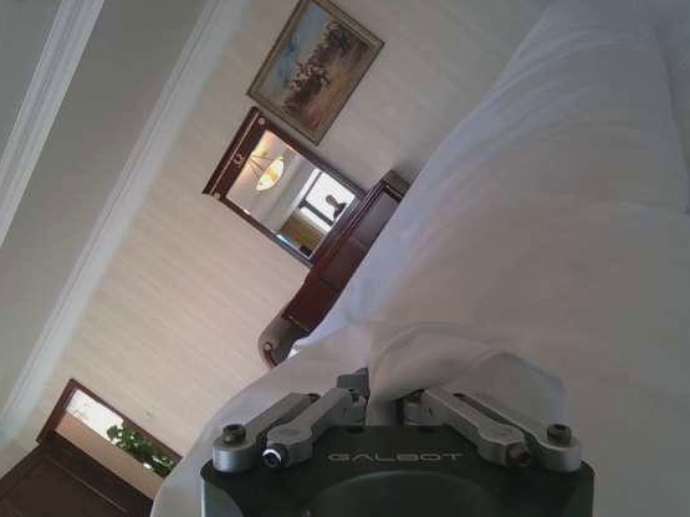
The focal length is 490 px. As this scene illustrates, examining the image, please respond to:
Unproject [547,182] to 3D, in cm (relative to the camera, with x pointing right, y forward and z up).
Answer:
(18.5, 44.1, 7.0)

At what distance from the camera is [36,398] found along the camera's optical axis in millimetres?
4586

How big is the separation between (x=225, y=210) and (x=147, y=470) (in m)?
2.977

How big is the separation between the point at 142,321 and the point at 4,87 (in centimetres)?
218.5

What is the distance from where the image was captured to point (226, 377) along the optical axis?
4108mm

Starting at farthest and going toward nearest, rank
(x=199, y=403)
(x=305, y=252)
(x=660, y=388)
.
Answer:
(x=199, y=403) > (x=305, y=252) > (x=660, y=388)

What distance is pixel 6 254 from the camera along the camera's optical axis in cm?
307.0

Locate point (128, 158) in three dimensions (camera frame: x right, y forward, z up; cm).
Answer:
(-158.8, 361.9, 73.6)

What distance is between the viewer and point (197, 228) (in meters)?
3.762

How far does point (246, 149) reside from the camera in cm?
343.8

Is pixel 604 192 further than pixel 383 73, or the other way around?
pixel 383 73

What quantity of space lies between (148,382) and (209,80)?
260.6 centimetres

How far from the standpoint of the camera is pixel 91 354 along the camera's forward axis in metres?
4.316

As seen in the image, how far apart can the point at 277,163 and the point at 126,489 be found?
3.612 m

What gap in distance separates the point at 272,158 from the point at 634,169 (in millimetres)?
3172

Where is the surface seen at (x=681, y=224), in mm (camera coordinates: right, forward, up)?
(254, 361, 26)

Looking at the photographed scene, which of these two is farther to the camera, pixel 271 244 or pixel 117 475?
pixel 117 475

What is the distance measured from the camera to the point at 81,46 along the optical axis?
8.198 ft

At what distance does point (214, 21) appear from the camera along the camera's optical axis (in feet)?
10.787

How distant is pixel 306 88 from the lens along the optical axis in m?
3.292

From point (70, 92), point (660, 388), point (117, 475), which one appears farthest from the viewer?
point (117, 475)

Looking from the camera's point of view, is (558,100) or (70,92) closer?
(558,100)

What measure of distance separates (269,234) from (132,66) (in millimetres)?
1368
